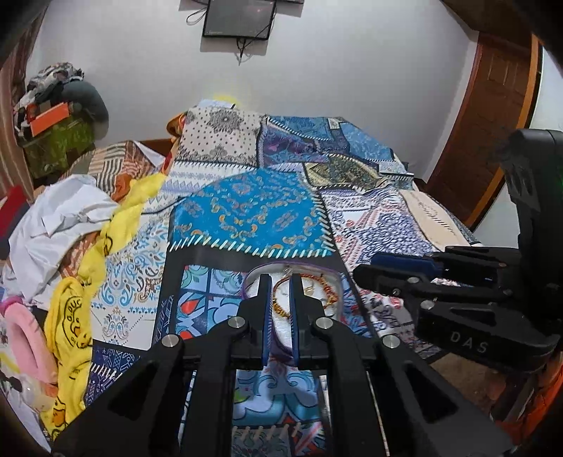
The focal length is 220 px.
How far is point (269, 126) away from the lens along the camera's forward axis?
2.114 feet

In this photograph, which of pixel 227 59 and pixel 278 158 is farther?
pixel 227 59

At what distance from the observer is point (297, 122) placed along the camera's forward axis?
0.80m

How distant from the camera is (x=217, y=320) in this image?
0.18 m

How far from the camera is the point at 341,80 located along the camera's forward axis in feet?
4.02

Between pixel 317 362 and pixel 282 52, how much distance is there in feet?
4.95

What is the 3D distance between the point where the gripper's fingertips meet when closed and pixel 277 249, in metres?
0.14

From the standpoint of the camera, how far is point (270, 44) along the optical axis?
0.99m

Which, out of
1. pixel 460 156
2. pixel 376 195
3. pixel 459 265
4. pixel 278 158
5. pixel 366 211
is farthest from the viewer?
pixel 460 156

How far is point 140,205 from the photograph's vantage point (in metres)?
0.35

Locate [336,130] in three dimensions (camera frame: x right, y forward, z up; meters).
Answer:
(0.214, 0.777, 0.378)

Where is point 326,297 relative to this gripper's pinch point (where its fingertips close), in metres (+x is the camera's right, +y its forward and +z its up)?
(0.044, 0.075, -0.036)

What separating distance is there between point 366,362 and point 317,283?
6.29 inches

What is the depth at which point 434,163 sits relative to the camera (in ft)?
5.98

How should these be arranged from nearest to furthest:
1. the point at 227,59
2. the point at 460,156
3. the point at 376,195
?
1. the point at 376,195
2. the point at 227,59
3. the point at 460,156

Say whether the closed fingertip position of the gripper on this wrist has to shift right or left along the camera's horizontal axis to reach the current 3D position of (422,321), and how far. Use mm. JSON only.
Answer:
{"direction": "right", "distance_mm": 62}

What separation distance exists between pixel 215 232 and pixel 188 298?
9.0 centimetres

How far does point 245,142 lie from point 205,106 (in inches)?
7.12

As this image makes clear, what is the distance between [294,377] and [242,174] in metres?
0.33

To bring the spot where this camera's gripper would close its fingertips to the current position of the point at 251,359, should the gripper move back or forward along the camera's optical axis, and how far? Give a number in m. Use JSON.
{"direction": "back", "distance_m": 0.065}

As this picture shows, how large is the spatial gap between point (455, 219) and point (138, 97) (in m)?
1.73

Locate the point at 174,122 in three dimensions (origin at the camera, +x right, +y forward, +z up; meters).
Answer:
(-0.356, 0.589, 0.342)

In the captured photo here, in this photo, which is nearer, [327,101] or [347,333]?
[347,333]

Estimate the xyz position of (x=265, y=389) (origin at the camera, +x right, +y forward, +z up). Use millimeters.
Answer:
(-14, 142, -135)

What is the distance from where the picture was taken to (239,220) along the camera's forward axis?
0.940 ft

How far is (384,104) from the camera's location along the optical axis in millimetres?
1389
